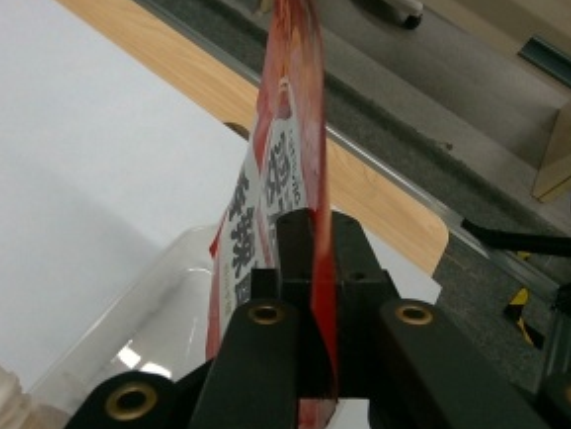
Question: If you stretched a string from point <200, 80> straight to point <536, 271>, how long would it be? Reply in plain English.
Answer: Measured point to point, point <200, 80> and point <536, 271> are 1194 mm apart.

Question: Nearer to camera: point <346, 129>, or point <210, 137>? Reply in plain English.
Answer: Of the two, point <346, 129> and point <210, 137>, the one nearest the camera is point <210, 137>.

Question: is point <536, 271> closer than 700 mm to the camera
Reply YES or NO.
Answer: NO

